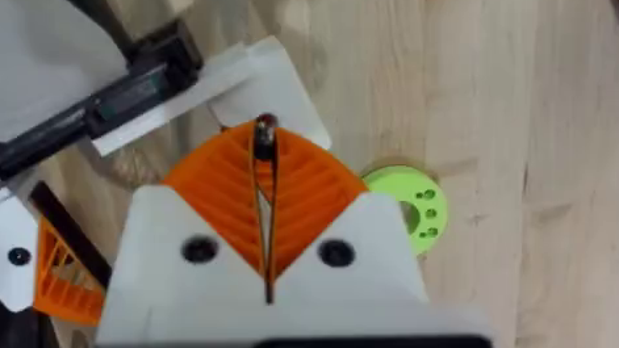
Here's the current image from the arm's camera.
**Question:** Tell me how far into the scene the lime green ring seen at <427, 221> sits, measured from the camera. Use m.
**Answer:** 0.406

